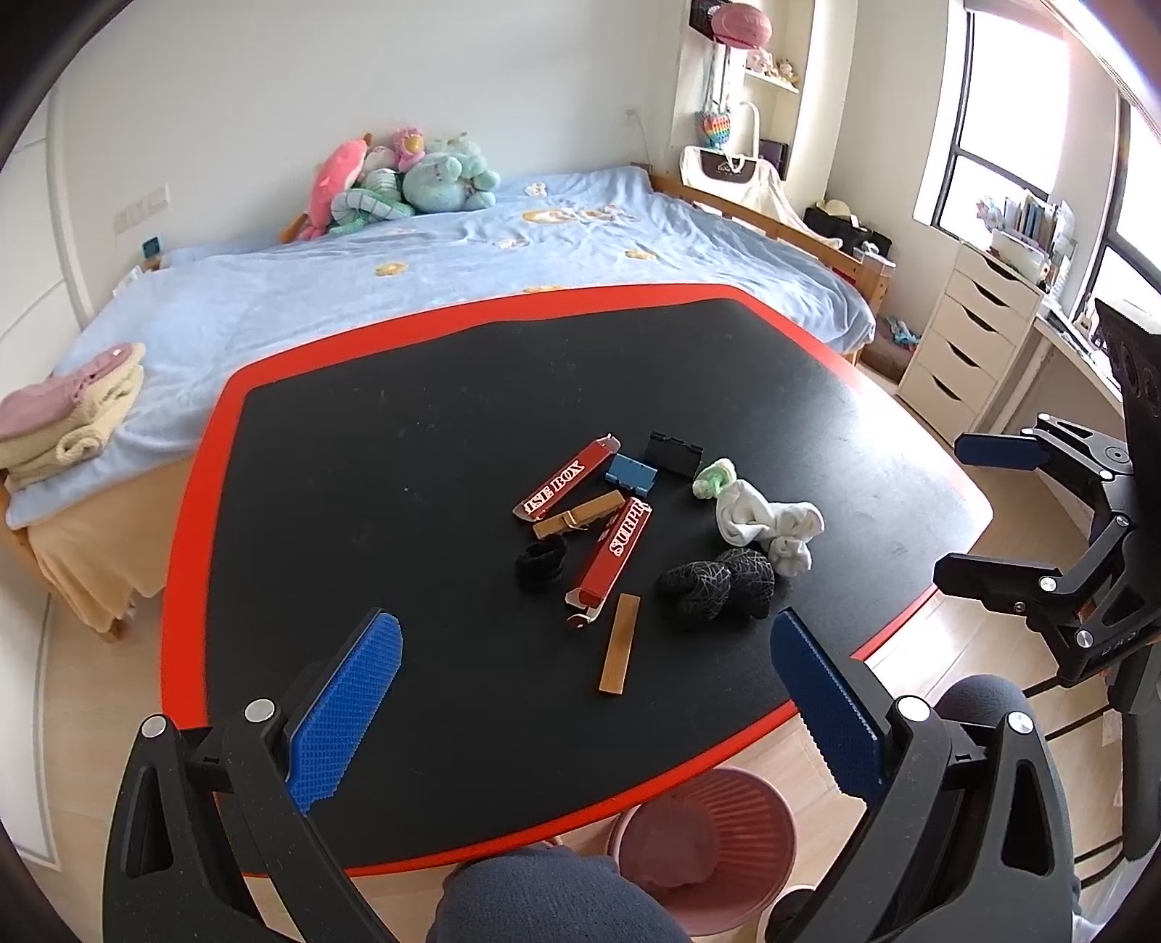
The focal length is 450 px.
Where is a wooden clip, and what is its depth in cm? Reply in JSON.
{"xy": [582, 515], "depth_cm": 27.9}
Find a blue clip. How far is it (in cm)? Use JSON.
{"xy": [626, 473], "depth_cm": 30.9}
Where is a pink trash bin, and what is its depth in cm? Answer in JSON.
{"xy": [711, 846], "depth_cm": 46.1}
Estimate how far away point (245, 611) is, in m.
0.217
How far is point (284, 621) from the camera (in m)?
0.218
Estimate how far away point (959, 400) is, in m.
1.098
